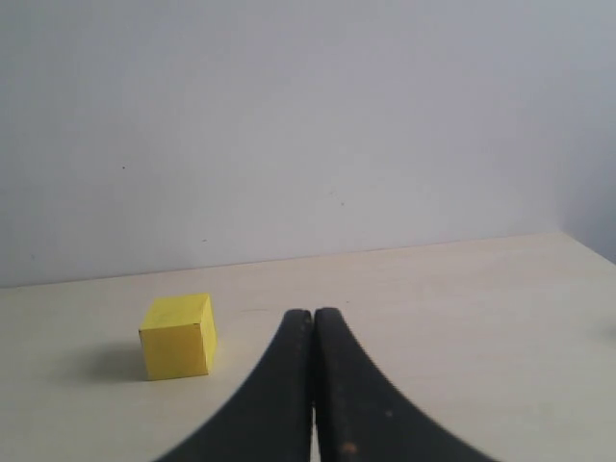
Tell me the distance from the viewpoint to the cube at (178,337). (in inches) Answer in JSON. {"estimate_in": 16.9}
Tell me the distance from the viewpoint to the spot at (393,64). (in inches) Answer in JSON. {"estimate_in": 24.8}
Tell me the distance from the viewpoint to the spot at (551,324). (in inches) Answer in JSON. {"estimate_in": 19.2}
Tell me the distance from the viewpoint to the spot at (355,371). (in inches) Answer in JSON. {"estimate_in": 3.4}
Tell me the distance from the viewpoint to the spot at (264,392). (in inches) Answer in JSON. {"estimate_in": 3.1}
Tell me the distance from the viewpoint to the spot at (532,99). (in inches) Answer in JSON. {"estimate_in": 26.1}
